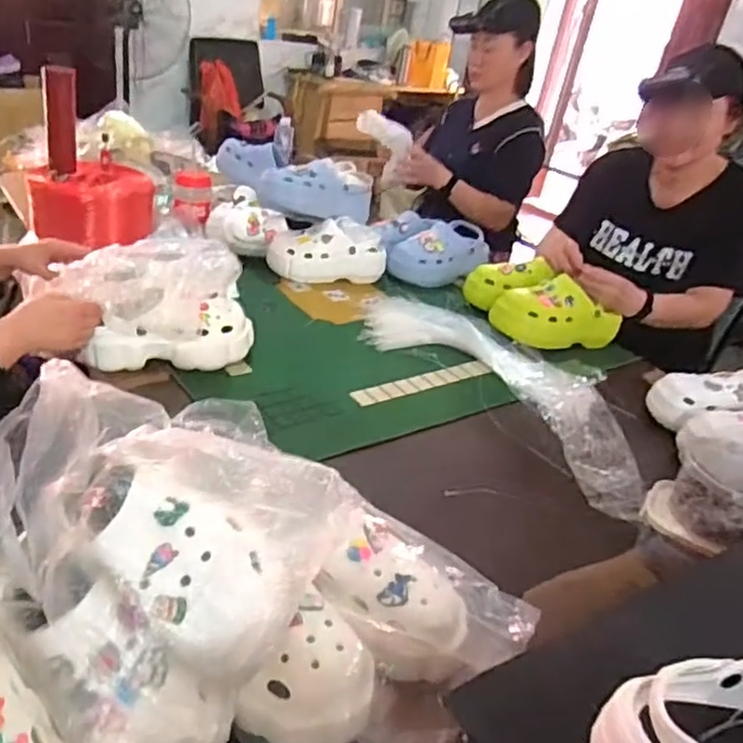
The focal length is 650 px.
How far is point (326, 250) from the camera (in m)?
1.335
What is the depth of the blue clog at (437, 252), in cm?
145.4
